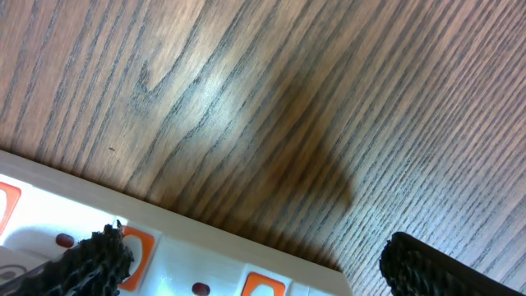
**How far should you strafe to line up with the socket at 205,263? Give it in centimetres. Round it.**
2 cm left

